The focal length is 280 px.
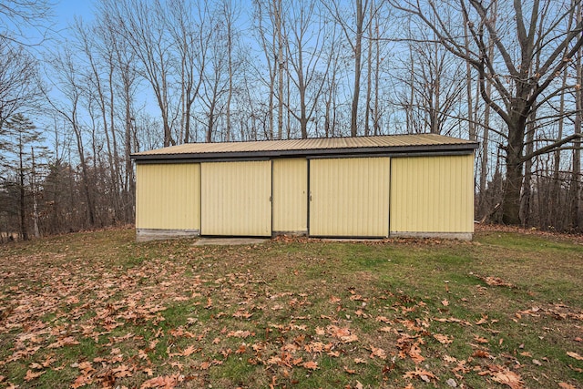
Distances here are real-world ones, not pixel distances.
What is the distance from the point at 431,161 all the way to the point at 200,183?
6.24 meters

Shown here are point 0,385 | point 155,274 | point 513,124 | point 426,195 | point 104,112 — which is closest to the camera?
point 0,385

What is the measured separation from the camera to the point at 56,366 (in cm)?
245

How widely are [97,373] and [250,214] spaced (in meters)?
5.58

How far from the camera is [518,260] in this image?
17.5 ft

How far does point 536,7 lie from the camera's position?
31.4 ft

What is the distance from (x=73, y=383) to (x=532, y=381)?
11.9ft

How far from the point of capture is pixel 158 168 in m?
8.16

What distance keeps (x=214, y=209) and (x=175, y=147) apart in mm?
3249

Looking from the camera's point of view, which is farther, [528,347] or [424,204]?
[424,204]

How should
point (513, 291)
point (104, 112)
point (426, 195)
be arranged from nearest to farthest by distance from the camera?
point (513, 291)
point (426, 195)
point (104, 112)

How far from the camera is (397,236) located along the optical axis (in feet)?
23.8

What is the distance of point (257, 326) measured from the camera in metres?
3.07

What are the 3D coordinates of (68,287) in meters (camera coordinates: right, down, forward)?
(-3.61, 1.50, 4.52)

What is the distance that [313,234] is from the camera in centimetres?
756

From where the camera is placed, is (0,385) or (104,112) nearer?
(0,385)

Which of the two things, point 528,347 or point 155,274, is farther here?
point 155,274

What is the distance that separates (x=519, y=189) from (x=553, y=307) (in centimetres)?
853

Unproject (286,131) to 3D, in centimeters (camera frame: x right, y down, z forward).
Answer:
(-31, -386, 1712)

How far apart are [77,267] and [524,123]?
13.7 meters

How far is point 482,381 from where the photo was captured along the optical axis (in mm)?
2174

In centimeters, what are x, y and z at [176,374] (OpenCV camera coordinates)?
(-96, 150, 232)

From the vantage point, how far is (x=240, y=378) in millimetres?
2264
